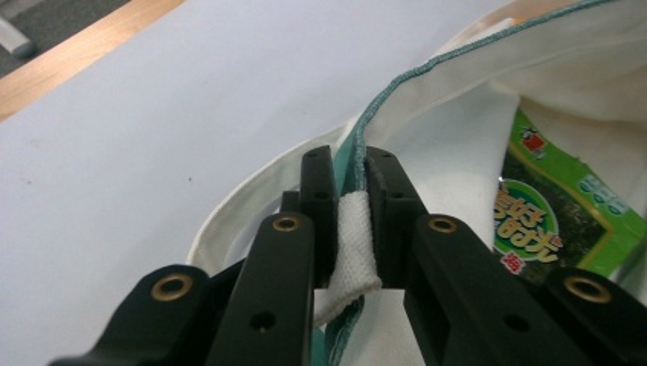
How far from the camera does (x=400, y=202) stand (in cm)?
8.3

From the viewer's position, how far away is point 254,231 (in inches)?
7.94

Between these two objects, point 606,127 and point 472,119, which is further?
point 606,127

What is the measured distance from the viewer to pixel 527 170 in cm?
20.9

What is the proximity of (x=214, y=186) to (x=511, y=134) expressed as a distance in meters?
0.197

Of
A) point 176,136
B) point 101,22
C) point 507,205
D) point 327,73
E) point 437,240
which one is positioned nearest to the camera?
point 437,240

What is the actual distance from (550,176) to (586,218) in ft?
0.103

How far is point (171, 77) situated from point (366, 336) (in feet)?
0.739

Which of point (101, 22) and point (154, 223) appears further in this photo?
point (101, 22)

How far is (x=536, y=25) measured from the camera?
170mm

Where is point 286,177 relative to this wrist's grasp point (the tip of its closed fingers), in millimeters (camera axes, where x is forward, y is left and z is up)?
(96, 28, -1)

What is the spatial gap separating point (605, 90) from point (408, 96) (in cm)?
16.0

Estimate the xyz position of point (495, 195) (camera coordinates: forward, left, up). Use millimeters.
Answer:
(199, -103, -8)

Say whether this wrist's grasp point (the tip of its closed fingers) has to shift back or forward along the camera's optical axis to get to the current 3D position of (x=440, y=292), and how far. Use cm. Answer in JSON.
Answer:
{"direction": "back", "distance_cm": 4.5}

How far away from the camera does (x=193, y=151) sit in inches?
8.83

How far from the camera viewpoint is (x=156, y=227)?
0.201m

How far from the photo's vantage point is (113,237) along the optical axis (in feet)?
0.648

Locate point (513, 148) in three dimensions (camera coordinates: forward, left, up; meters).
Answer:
(0.213, -0.123, 0.022)

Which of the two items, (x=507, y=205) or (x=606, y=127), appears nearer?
(x=507, y=205)

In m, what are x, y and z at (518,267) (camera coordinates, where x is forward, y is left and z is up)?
(0.182, -0.108, -0.047)

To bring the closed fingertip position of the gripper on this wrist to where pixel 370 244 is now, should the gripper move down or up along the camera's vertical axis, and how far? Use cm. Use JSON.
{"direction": "down", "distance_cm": 2.1}

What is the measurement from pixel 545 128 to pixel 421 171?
0.373 ft

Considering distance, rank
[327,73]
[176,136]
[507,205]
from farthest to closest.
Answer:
[327,73] → [176,136] → [507,205]

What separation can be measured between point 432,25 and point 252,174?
208 mm

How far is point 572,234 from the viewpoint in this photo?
192 millimetres

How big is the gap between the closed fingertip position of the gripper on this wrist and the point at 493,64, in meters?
0.127

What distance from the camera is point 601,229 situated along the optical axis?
193 millimetres
